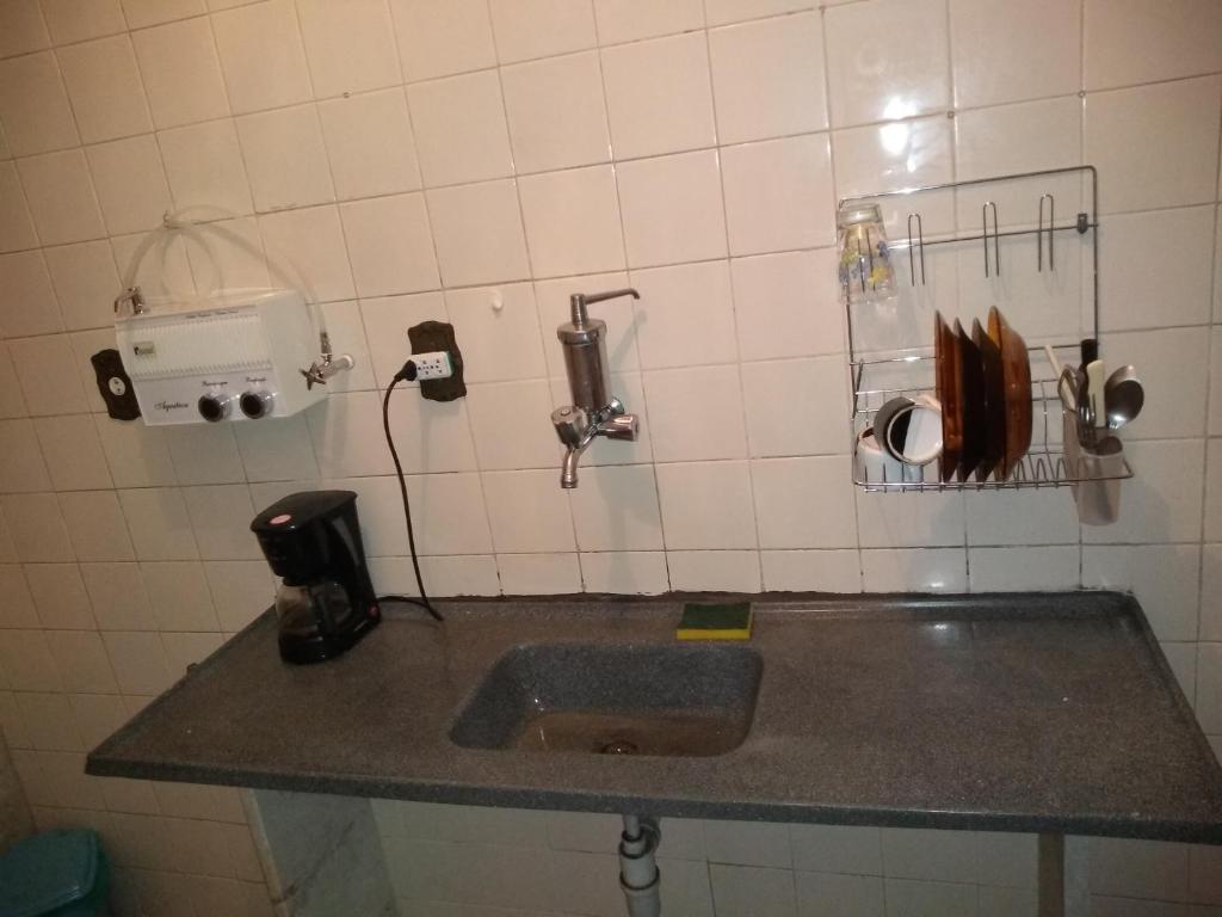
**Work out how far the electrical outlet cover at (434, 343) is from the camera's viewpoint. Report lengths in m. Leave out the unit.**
1.696

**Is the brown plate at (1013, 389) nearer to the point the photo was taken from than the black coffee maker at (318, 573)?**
yes

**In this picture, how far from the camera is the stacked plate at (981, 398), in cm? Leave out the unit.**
137.1

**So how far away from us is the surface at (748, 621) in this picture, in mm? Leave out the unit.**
1641

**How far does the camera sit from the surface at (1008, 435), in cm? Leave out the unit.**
136.5

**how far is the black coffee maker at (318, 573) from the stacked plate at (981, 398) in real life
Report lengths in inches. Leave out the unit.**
39.9

